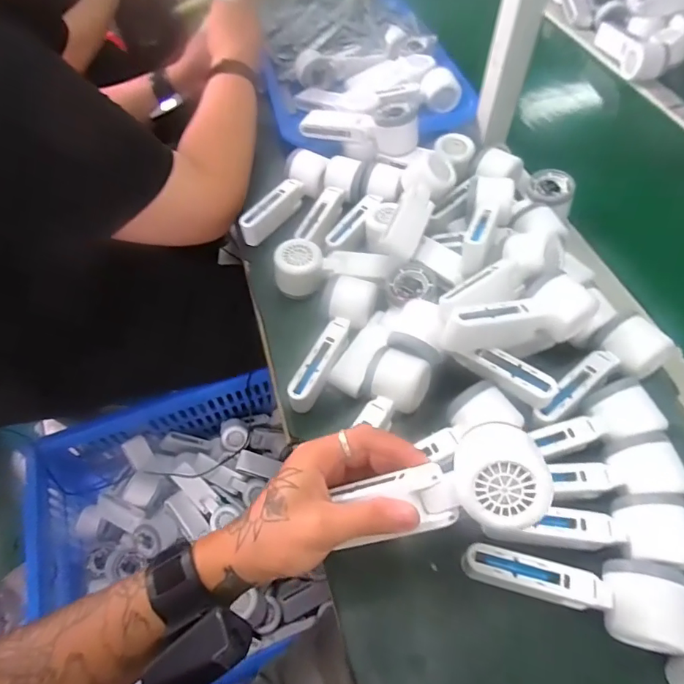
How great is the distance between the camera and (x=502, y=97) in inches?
26.63

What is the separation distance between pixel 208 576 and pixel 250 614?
0.50m

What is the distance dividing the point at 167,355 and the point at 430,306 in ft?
2.40

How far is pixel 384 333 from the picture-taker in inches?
20.31

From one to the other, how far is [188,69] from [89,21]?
0.23 metres

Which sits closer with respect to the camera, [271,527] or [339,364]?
[271,527]

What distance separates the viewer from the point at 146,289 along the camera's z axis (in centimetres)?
94.2

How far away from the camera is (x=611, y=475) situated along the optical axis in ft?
1.38

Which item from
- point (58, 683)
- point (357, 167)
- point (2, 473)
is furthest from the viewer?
point (2, 473)

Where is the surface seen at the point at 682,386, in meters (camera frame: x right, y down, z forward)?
(0.353, 0.046, 0.501)

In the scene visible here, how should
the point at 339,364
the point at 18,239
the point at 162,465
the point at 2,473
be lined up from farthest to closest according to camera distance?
the point at 2,473 → the point at 162,465 → the point at 18,239 → the point at 339,364

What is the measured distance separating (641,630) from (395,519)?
0.720 feet

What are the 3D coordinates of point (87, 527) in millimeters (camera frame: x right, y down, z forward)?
(-452, 328, 832)

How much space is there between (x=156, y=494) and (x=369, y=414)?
57.2 centimetres

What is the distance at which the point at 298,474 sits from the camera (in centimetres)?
33.1

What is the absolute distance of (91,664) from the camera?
30.6cm

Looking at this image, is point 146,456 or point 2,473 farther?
point 2,473

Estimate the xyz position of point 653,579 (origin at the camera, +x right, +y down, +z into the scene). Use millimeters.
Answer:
(238, 182, 370)

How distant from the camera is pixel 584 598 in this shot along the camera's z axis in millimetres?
368

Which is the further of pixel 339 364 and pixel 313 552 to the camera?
pixel 339 364

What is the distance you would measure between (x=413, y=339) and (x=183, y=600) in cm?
30.4

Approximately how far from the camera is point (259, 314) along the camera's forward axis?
0.56 metres

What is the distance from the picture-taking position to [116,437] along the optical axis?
2.815 feet
